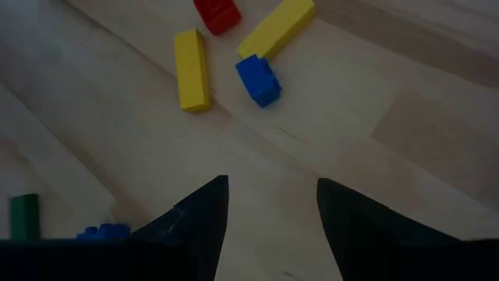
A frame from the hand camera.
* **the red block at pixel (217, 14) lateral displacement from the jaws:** Left 4.2 centimetres
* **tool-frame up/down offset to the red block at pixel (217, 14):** Up 8.3 centimetres
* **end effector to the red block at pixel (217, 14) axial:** 15.0 centimetres
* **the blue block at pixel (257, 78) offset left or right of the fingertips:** Left 0.7 centimetres
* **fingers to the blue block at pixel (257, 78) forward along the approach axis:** 10.1 centimetres
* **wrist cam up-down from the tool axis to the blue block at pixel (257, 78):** Up 3.3 centimetres
